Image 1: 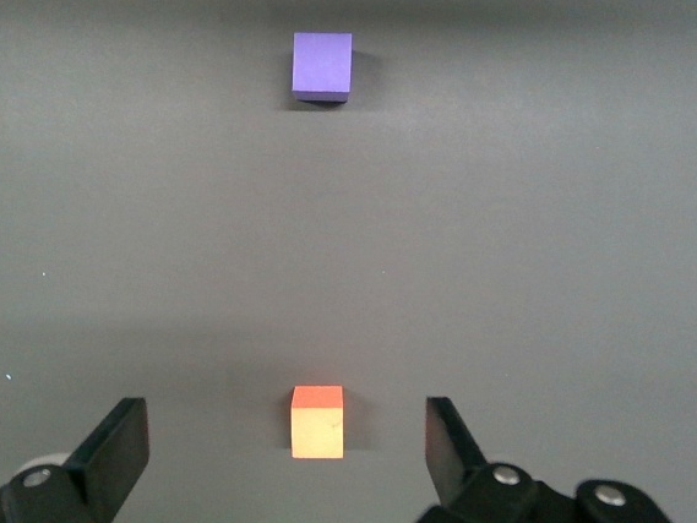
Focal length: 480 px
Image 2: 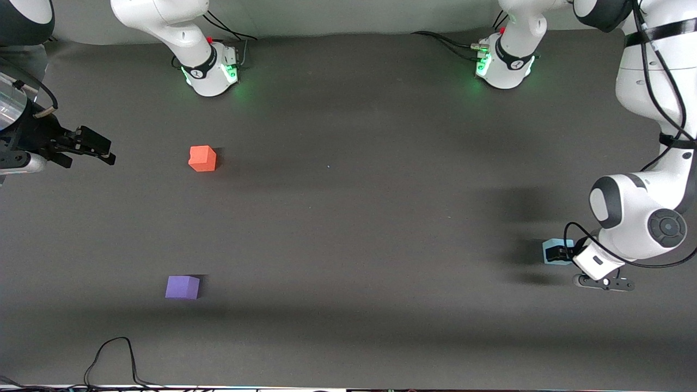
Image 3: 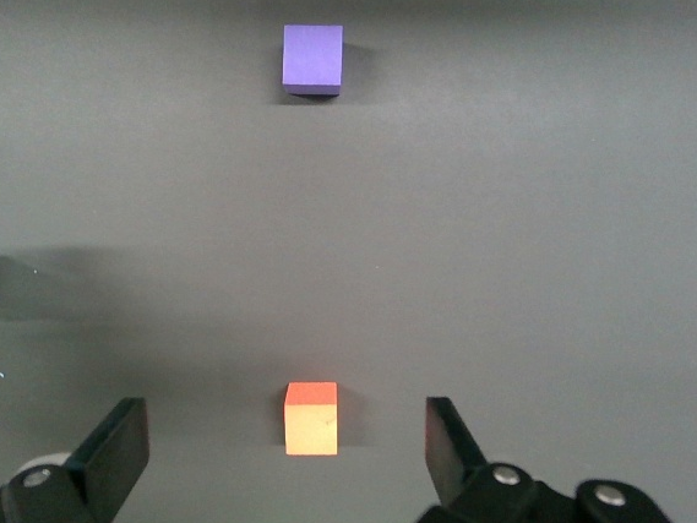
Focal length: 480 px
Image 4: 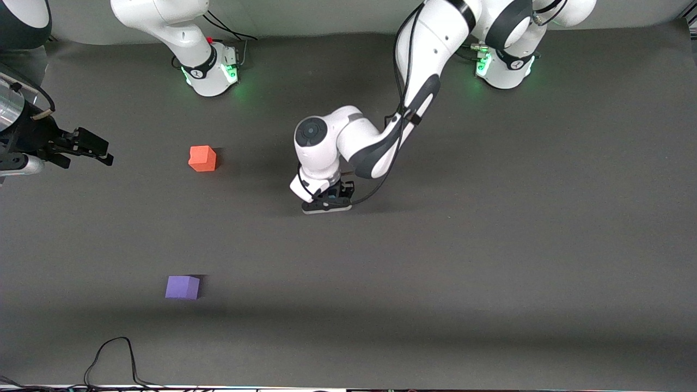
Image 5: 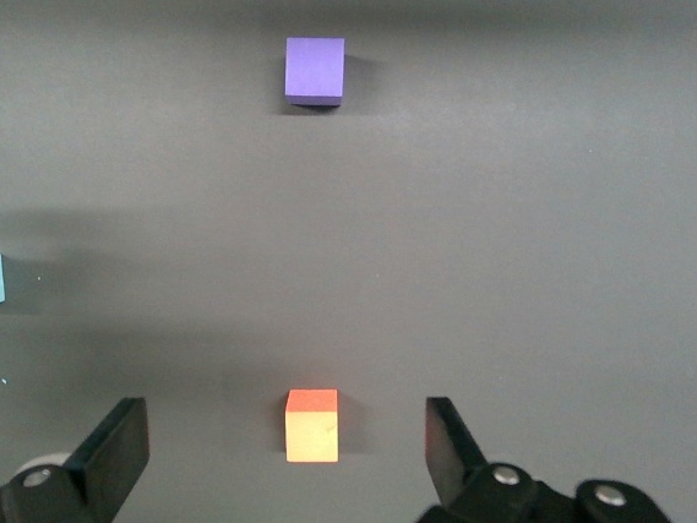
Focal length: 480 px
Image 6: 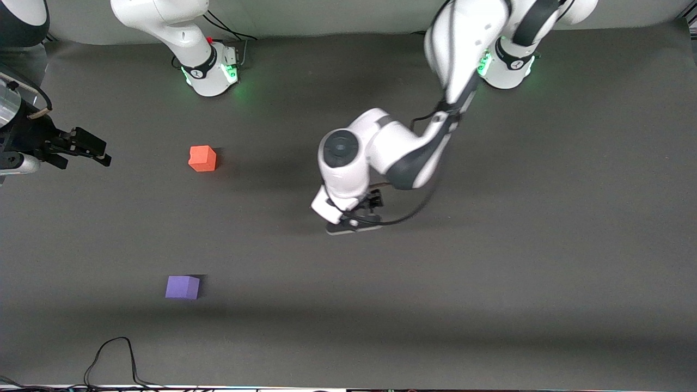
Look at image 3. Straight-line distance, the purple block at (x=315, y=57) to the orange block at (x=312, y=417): 399 mm.
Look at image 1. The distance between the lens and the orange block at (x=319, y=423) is 554 mm.
